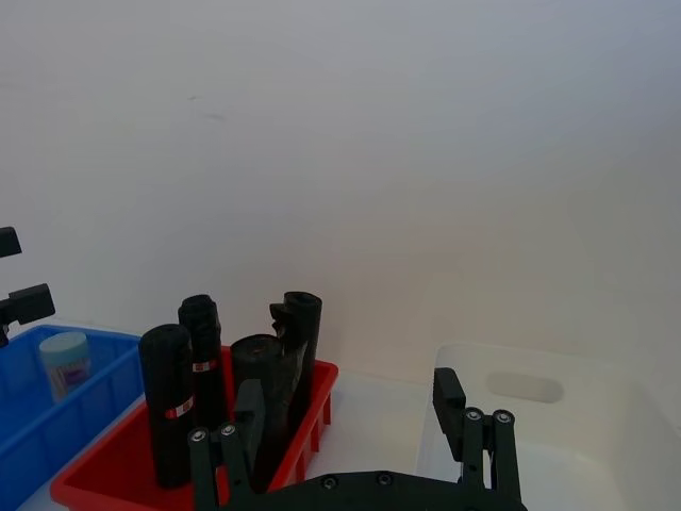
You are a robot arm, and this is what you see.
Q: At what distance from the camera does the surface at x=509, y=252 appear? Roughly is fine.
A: Approximately 0.50 meters.
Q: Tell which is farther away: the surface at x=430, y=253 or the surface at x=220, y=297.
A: The surface at x=220, y=297.
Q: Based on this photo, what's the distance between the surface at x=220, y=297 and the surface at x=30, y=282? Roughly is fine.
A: Approximately 0.39 meters.
